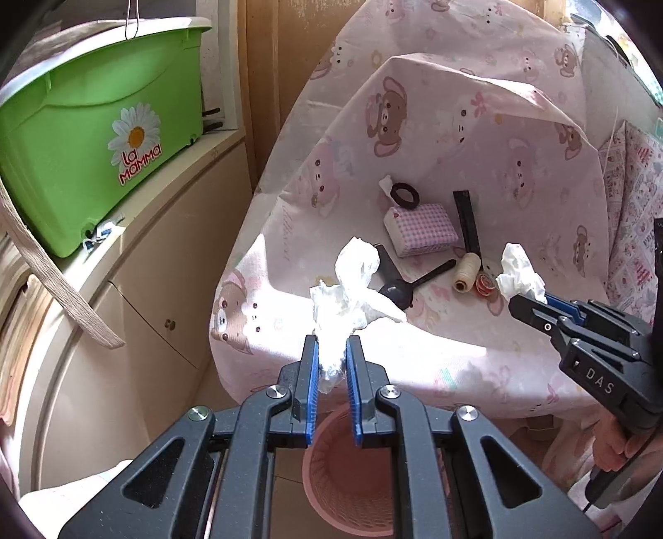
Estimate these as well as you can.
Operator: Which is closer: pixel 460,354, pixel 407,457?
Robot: pixel 407,457
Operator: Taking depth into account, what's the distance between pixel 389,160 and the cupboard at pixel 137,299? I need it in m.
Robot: approximately 0.404 metres
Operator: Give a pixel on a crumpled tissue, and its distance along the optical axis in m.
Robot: 344,299, 0.127 metres
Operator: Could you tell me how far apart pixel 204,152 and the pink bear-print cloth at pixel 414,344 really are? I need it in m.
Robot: approximately 0.460 metres
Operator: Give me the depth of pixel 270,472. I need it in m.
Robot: approximately 0.050 metres
